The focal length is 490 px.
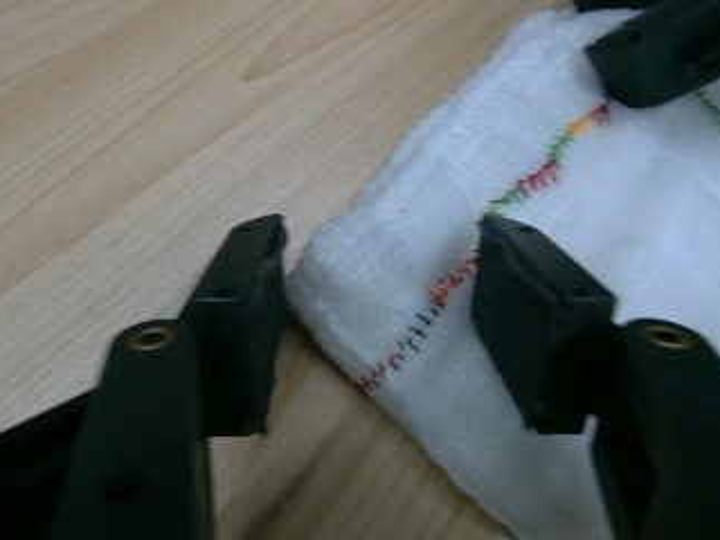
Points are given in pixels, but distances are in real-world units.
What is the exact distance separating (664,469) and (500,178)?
0.068 m

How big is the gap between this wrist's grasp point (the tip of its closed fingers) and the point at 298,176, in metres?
0.029

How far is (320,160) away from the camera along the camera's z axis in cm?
12.4

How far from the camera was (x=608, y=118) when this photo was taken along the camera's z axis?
118 millimetres

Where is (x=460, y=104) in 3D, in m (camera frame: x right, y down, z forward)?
(0.024, -0.040, 0.118)

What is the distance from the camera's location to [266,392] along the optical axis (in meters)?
0.079

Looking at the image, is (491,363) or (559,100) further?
(559,100)

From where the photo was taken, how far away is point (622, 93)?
0.124 metres

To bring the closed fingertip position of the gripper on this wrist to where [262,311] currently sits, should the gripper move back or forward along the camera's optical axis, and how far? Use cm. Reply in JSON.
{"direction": "back", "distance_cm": 2.9}

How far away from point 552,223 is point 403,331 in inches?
1.66

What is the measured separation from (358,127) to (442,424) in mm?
79

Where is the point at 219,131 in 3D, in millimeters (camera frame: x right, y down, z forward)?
(-36, -36, 125)

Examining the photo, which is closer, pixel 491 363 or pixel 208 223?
pixel 491 363

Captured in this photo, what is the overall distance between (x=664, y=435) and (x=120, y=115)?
0.132m

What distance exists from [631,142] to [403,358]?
0.076 m

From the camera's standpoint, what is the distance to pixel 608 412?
0.230 ft

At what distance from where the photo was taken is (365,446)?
98 mm

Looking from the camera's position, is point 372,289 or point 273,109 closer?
point 372,289

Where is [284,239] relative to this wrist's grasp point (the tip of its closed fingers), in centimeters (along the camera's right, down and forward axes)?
(-1.7, -0.1, -1.3)

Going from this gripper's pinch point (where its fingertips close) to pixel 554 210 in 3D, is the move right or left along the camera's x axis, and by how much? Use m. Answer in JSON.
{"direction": "right", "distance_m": 0.039}

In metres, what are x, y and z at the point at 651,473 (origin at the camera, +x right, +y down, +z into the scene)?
(0.036, 0.025, 0.061)

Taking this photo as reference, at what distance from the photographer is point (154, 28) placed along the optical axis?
0.449 feet

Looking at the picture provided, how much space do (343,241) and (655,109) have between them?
0.311 ft

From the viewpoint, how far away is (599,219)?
0.105 m

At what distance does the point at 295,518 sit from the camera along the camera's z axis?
3.63 inches
